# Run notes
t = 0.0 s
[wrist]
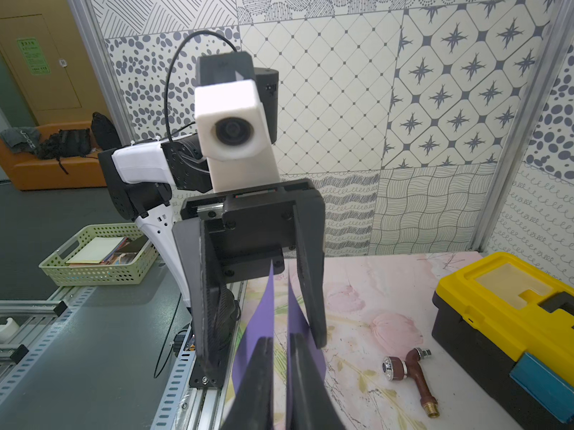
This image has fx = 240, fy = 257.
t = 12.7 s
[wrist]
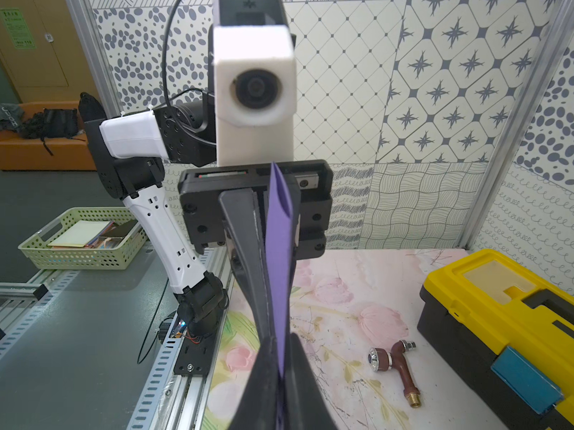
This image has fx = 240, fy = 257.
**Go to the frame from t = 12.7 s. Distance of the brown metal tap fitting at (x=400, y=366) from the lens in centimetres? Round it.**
The brown metal tap fitting at (x=400, y=366) sits about 49 centimeters away.

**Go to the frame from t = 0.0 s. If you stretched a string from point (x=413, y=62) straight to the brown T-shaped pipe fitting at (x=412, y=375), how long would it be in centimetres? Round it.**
63 centimeters

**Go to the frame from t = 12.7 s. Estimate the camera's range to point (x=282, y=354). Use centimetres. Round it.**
I'd estimate 8 centimeters.

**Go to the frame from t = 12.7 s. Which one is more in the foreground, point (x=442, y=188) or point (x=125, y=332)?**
Going with point (x=125, y=332).

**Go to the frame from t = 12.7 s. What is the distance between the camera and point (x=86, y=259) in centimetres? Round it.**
Somewhere near 68 centimeters.

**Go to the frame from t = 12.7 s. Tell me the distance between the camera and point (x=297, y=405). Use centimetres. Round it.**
6 centimeters from the camera.

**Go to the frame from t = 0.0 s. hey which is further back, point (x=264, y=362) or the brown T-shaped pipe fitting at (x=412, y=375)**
the brown T-shaped pipe fitting at (x=412, y=375)

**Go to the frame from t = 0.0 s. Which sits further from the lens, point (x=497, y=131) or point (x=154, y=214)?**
Point (x=497, y=131) is the more distant one.

